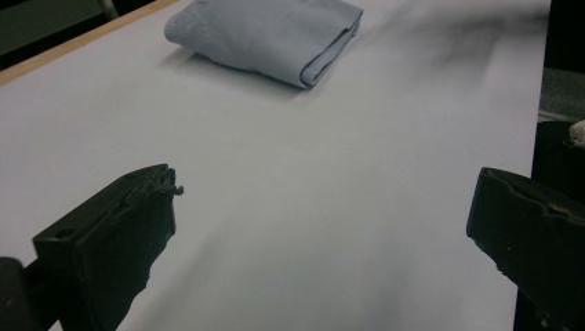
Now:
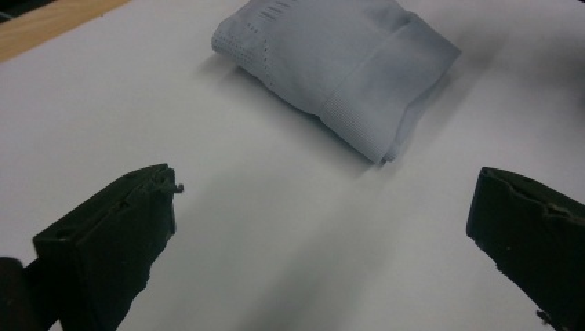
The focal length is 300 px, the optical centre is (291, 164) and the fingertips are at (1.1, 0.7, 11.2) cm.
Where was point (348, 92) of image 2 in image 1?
[267, 36]
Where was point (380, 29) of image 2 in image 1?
[291, 2]
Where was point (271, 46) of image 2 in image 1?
[206, 21]
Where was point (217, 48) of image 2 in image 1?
[169, 37]
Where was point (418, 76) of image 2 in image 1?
[328, 26]
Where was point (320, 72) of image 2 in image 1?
[243, 26]
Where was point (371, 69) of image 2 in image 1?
[286, 22]
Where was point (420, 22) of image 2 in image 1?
out of view
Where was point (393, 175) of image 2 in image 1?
[318, 97]
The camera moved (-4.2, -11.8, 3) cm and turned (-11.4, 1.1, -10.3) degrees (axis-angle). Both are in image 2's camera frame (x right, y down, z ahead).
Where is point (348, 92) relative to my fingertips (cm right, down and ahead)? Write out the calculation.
In image 1: (267, 36)
Lens distortion: small
With the camera's turn undone = (267, 36) rotated by (11.4, -1.1, 10.3) degrees = (290, -45)
Disparity in y = -45 − 92 = -137 px
Pixels from centre = -45 − 164 = -209 px
Depth = (focal length × move down − pixels from centre × move ahead) / disparity = (300 × (-11.8) − (-209) × 3) / (-137) = (-3540 − (-627)) / (-137) = -2913 / (-137) = 21.3 cm
Right of the camera = (x − centre x) × depth / focal length = (348 − 291) × 21.3 / 300 = 4.0 cm
Down from the camera = (y − centre y) × depth / focal length = (92 − 164) × 21.3 / 300 = -5.1 cm
From the fingertips = (right, down, depth) − fingertips = (4.0, -5.1, 21.3) − (1.1, 0.7, 11.2) = (2.9, -5.8, 10.1) cm
Between the fingers? no
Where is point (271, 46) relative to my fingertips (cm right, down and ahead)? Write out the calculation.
In image 1: (206, 21)
Lens distortion: small
With the camera's turn undone = (206, 21) rotated by (11.4, -1.1, 10.3) degrees = (225, -78)
Disparity in y = -78 − 46 = -124 px
Pixels from centre = -78 − 164 = -242 px
Depth = (focal length × move down − pixels from centre × move ahead) / disparity = (300 × (-11.8) − (-242) × 3) / (-124) = (-3540 − (-726)) / (-124) = -2814 / (-124) = 22.7 cm
Right of the camera ≈ -1.5 cm
Down from the camera ≈ -9.1 cm
From the fingertips = (right, down, depth) − fingertips = (-1.5, -9.1, 22.7) − (1.1, 0.7, 11.2) = (-2.6, -9.8, 11.5) cm
Between the fingers? no
